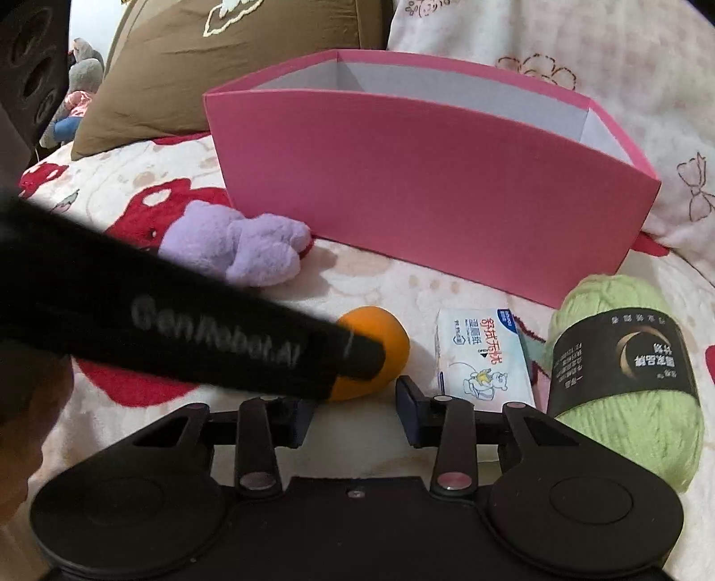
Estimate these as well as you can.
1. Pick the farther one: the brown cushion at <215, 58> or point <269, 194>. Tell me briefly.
The brown cushion at <215, 58>, I'd say.
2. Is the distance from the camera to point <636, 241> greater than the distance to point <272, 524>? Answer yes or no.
Yes
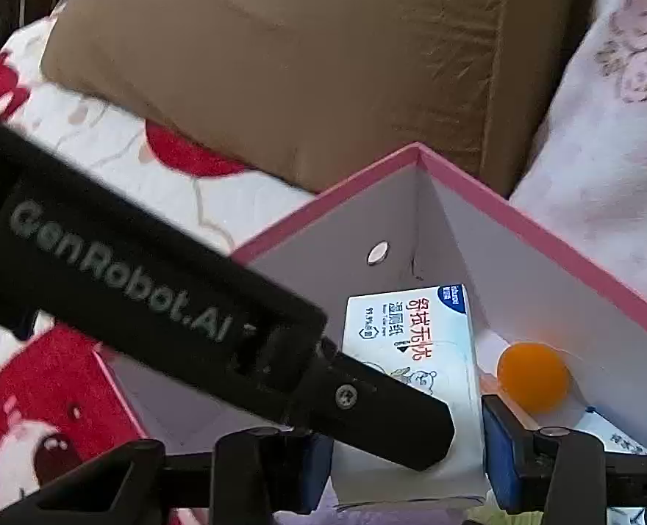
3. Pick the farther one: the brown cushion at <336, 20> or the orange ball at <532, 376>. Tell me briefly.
The brown cushion, I'd say.
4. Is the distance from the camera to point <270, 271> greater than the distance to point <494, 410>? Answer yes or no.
Yes
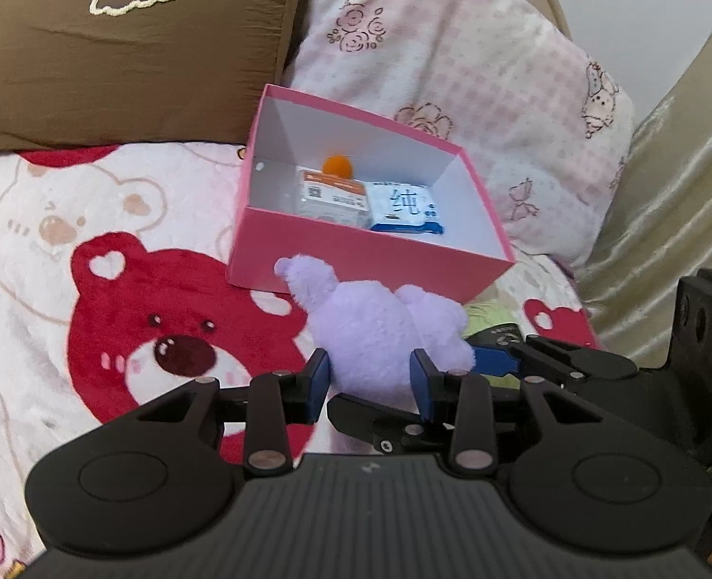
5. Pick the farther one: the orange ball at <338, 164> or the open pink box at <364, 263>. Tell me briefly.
The orange ball, I'd say.
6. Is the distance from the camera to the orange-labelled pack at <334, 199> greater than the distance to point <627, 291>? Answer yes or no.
No
